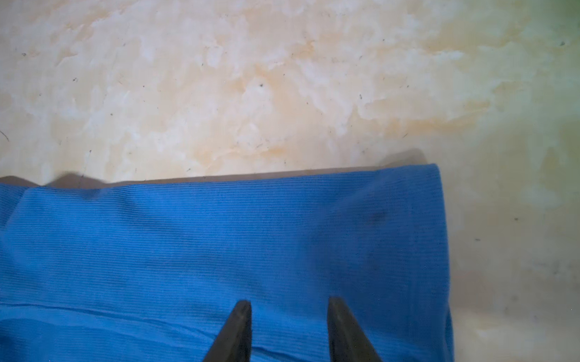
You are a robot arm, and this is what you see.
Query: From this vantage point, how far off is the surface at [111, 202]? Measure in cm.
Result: The surface at [111, 202] sits about 17.5 cm away.
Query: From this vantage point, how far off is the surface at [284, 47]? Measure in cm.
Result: The surface at [284, 47] sits about 17.7 cm away.
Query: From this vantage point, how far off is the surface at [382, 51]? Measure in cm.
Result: The surface at [382, 51] sits about 16.1 cm away.
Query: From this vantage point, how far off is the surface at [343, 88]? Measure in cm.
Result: The surface at [343, 88] sits about 16.3 cm away.
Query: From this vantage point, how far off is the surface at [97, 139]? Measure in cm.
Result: The surface at [97, 139] sits about 20.2 cm away.
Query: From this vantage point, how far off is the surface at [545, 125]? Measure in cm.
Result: The surface at [545, 125] sits about 13.5 cm away.
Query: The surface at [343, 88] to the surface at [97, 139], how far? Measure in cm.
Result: About 20.7 cm, straight-line.
